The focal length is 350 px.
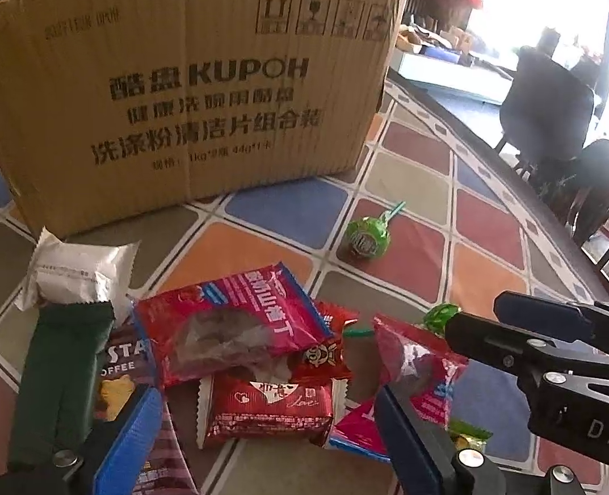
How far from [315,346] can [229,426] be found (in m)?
0.05

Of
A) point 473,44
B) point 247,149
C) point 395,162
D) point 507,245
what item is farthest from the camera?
point 473,44

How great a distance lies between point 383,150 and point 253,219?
0.15 meters

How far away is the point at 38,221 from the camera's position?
0.513ft

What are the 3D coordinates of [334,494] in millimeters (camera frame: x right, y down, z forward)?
(15, 102, 120)

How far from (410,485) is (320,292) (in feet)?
0.40

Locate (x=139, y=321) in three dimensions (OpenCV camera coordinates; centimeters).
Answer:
(-7.7, 3.3, 14.8)

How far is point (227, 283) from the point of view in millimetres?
163

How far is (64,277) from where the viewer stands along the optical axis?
0.450 ft

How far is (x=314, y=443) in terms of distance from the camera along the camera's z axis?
0.417 feet

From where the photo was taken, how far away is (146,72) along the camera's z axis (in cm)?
13.4

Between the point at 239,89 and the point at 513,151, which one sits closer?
the point at 239,89

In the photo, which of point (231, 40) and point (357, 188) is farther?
point (357, 188)

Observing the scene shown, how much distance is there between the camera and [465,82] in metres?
2.29

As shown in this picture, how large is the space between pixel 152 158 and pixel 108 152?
25 mm

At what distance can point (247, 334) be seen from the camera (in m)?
0.14

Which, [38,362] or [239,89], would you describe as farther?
[239,89]

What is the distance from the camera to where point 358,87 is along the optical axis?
198 millimetres

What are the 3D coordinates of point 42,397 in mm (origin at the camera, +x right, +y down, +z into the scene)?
(-111, 60, 107)

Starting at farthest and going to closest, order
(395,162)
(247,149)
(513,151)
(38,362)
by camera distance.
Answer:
1. (513,151)
2. (395,162)
3. (247,149)
4. (38,362)

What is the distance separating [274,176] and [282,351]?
125 mm

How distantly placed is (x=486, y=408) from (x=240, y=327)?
13.7 centimetres

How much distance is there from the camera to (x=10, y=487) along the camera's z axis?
43 millimetres
